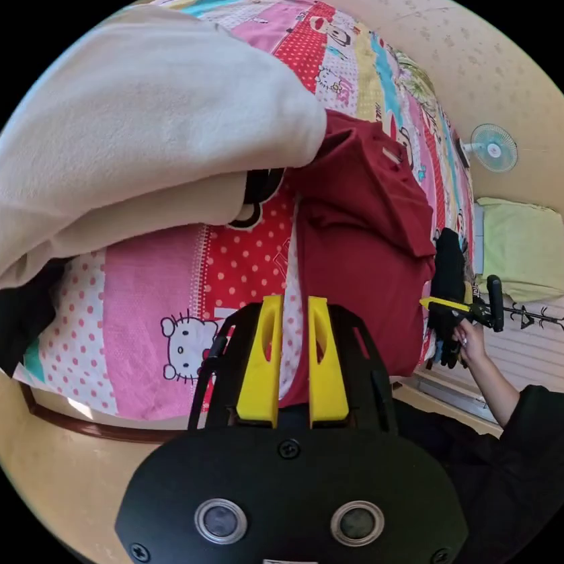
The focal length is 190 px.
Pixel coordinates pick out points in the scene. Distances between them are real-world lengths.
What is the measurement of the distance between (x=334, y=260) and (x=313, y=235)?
1.89 inches

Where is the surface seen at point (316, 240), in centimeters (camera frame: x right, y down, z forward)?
(4.7, -5.7, 25.6)

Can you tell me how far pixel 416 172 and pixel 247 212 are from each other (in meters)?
0.535

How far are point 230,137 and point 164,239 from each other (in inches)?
5.41

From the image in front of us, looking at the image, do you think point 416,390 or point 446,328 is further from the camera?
point 416,390

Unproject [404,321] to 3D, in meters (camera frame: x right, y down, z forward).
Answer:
(0.270, 0.083, 0.358)

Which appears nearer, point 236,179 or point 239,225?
point 236,179

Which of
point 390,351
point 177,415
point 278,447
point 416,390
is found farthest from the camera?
point 416,390

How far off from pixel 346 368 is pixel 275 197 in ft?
0.723

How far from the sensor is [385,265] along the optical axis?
313 mm

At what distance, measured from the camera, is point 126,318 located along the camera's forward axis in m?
0.157

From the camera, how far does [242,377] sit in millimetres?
72

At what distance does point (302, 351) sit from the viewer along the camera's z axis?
0.808ft

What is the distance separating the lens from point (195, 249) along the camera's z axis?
192 mm

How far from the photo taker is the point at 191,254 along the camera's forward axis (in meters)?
0.190

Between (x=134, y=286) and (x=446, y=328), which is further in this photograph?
(x=446, y=328)

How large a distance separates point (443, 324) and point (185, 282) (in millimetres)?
676

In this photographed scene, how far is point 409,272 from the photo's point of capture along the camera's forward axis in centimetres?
35.4

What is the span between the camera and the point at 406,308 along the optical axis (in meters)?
0.357

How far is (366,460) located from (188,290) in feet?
0.656

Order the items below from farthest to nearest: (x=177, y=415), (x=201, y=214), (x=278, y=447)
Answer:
(x=177, y=415), (x=201, y=214), (x=278, y=447)

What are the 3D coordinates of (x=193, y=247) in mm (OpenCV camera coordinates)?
(-95, -38, 191)

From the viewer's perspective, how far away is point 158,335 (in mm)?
171
